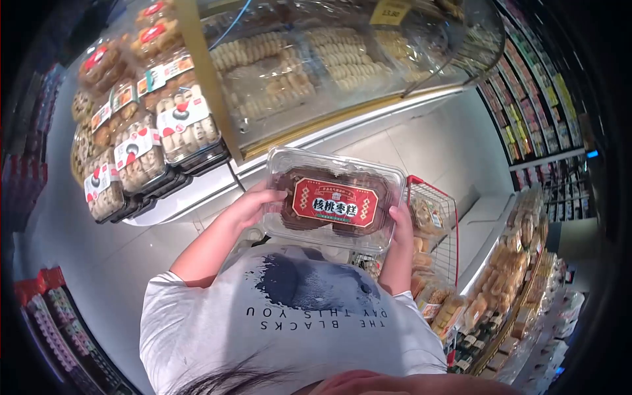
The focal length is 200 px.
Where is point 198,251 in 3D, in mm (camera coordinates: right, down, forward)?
(-199, 101, 312)

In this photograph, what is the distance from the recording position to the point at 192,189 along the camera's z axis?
626mm

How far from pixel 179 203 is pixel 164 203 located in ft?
0.21

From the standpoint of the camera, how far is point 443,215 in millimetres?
870

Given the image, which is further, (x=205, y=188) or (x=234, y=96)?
(x=205, y=188)

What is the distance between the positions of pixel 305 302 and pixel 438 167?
6.311 ft

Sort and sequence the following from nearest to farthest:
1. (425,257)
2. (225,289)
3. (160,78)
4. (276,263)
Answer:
(225,289), (276,263), (160,78), (425,257)

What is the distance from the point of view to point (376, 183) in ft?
1.10

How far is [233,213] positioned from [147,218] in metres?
0.55

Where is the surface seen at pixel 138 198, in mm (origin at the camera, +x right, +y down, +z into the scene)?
(-517, 11, 449)

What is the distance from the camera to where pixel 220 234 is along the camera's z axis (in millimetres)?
317

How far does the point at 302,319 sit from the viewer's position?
20.7cm

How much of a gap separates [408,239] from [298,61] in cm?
69.0

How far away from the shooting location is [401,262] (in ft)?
1.19

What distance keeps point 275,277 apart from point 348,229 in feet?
0.52

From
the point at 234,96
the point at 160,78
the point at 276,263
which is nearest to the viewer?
the point at 276,263

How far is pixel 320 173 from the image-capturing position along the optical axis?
0.34 metres

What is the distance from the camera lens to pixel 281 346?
0.543 feet

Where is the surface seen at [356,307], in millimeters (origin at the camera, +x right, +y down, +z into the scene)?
(64, 152, 239)

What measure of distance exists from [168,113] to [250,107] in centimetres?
27.6

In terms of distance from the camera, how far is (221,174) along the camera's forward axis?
25.42 inches

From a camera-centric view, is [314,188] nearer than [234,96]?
Yes

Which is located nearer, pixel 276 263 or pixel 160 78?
pixel 276 263
